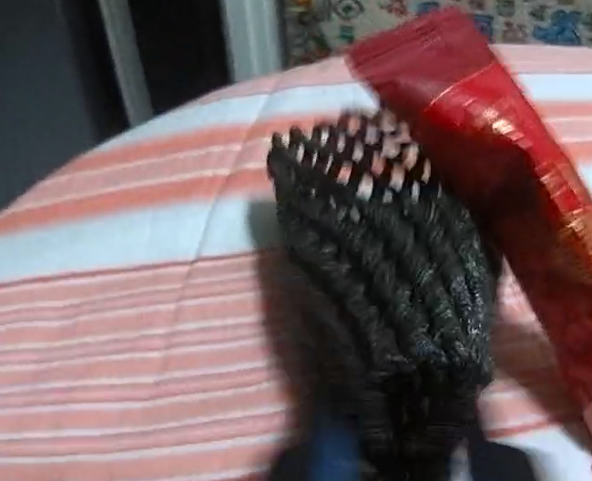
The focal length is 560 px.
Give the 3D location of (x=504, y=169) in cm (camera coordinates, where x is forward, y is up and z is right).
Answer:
(12.1, 1.6, 4.6)

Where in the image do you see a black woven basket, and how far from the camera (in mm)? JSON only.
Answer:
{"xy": [384, 285], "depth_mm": 117}

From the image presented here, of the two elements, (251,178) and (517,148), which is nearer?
(517,148)

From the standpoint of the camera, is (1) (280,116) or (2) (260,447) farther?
(1) (280,116)

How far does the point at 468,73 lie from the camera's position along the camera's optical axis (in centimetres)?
12.1

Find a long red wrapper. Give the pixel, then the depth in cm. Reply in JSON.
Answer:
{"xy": [521, 221], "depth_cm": 12.4}

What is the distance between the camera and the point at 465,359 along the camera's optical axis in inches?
4.19

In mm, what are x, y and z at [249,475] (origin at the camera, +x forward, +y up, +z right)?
(138, -60, -14)

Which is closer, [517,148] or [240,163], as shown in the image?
[517,148]

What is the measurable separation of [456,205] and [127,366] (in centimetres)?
10.7

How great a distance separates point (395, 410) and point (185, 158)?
161 millimetres

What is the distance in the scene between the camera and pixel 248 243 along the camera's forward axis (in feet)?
0.650

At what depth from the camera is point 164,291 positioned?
7.32 inches

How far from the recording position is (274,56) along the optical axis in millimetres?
590

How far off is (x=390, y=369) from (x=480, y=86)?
0.214 feet

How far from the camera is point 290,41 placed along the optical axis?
58.9 centimetres

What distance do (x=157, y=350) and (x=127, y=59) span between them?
0.462m

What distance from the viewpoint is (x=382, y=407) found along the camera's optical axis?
0.110 metres

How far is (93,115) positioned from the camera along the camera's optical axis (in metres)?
0.594
